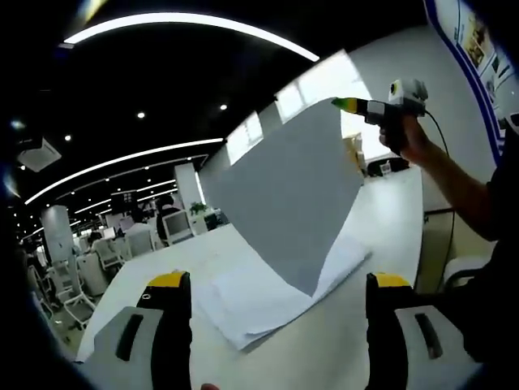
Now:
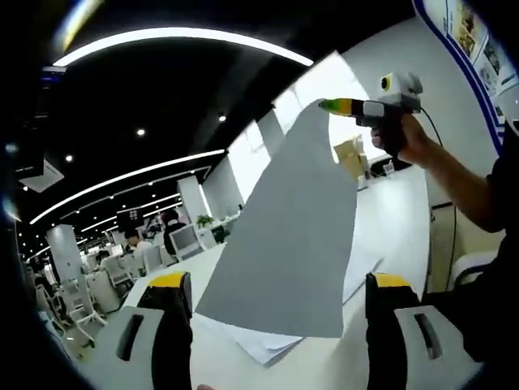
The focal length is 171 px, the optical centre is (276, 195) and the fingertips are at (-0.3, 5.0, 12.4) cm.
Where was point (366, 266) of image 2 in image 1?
[355, 260]
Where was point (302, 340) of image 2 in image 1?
[284, 326]
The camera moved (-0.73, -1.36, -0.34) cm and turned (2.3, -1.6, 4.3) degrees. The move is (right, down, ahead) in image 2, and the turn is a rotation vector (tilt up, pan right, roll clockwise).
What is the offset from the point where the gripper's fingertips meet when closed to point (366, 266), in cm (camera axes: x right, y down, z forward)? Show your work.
Same point in image 1: (355, 260)
Lens distortion: too large to triangulate
Estimated depth ≈ 29.3 cm
Right of the camera ≈ 18.6 cm
Down from the camera ≈ 14.4 cm
From the fingertips = (right, down, depth) - fingertips = (18.6, 14.4, 29.3) - (-0.3, 5.0, 12.4) = (18.9, 9.4, 16.9) cm
Between the fingers? no
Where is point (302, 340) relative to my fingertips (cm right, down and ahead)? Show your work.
Same point in image 1: (284, 326)
Lens distortion: too large to triangulate
Estimated depth ≈ 17.7 cm
Right of the camera ≈ 3.8 cm
Down from the camera ≈ 20.6 cm
From the fingertips = (right, down, depth) - fingertips = (3.8, 20.6, 17.7) - (-0.3, 5.0, 12.4) = (4.1, 15.6, 5.3) cm
Between the fingers? no
